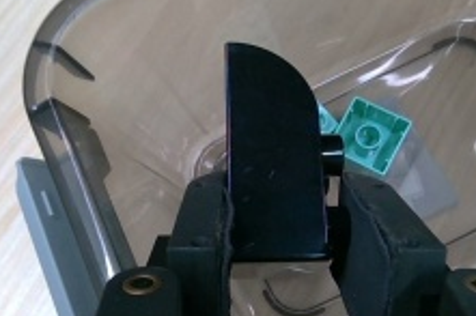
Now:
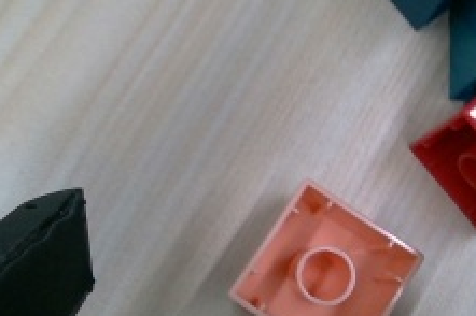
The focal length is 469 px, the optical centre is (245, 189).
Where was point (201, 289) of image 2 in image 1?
out of view
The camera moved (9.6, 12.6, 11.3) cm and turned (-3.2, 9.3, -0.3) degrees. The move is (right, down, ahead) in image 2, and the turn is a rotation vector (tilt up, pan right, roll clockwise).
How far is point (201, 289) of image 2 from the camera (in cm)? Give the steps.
Match in image 1: out of view, so can't triangulate
Depth by eye ≈ 12.6 cm
